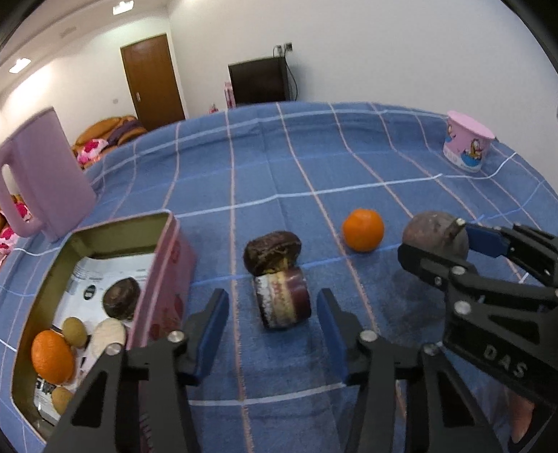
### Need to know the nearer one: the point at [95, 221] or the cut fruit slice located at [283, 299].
cut fruit slice located at [283, 299]

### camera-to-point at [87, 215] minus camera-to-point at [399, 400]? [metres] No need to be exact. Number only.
0.19

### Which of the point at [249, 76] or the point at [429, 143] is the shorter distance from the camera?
point at [429, 143]

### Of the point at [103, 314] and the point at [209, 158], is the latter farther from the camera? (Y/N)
Y.

